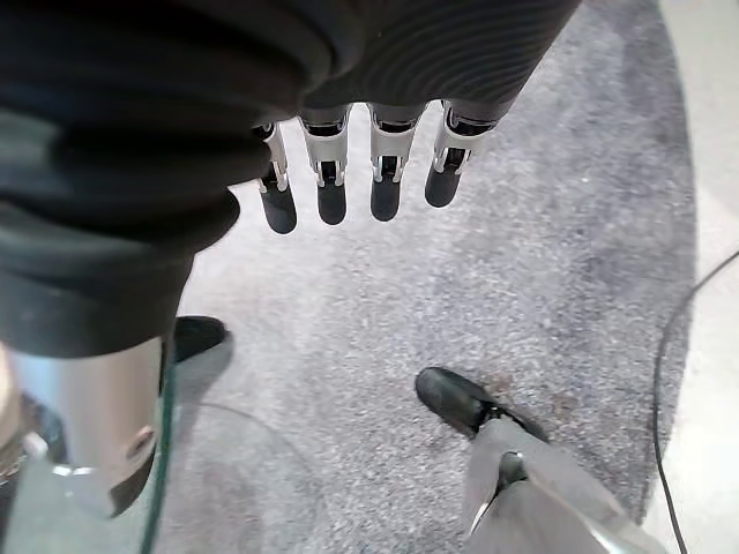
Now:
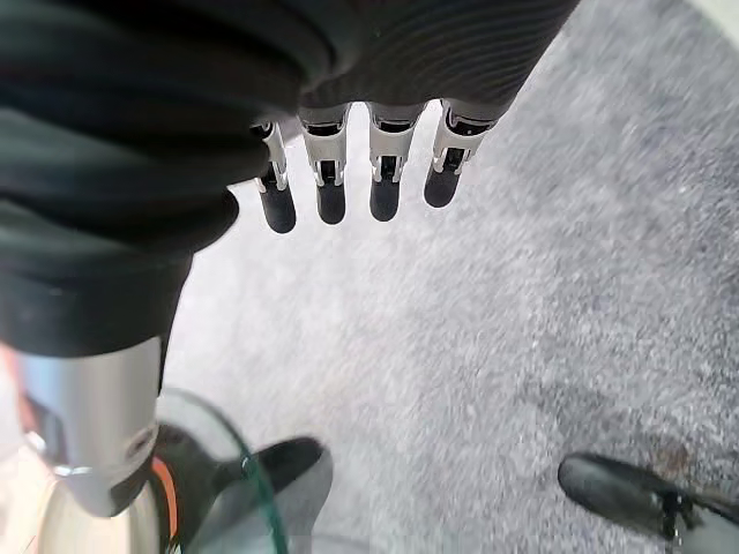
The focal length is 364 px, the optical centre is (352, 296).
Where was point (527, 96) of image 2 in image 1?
hidden
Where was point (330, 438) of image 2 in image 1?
[237, 326]
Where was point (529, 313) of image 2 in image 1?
[435, 253]
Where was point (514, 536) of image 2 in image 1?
[370, 421]
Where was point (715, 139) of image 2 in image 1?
[626, 143]
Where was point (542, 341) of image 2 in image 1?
[437, 278]
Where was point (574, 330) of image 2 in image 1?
[464, 274]
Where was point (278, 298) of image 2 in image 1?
hidden
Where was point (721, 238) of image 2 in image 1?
[596, 227]
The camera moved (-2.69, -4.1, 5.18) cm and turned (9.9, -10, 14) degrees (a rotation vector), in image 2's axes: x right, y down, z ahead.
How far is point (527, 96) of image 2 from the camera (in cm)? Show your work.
In image 1: hidden, so can't triangulate
Estimated depth ≈ 71.5 cm
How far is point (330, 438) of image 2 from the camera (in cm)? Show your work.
In image 1: (237, 326)
Lens distortion: small
Corrected for the turn = (237, 326) rotated by (-9.9, 10, -14) degrees = (319, 408)
Parallax in y = 408 − 438 = -30 px
Pixels from centre = 408 − 296 = 112 px
Depth = (focal length × move down − pixels from centre × move ahead) / parallax = (364 × (-4.1) − 112 × 5.18) / (-30) = (-1492.4 − 580.16) / (-30) = -2072.56 / (-30) = 69.1 cm
